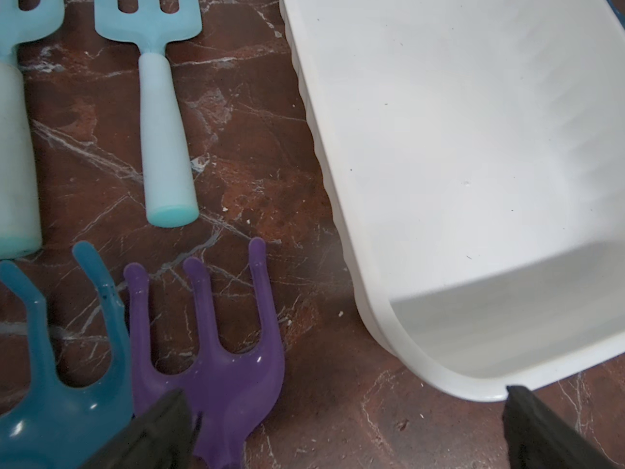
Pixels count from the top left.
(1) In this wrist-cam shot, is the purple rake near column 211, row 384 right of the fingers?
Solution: no
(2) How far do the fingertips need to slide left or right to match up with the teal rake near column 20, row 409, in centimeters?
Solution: 14.2 cm to the left
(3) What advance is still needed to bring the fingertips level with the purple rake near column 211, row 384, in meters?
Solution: approximately 0.048 m
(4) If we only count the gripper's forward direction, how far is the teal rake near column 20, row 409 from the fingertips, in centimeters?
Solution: approximately 2.9 cm
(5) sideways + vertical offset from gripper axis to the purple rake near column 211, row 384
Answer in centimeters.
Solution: 6.7 cm to the left, 5.4 cm down
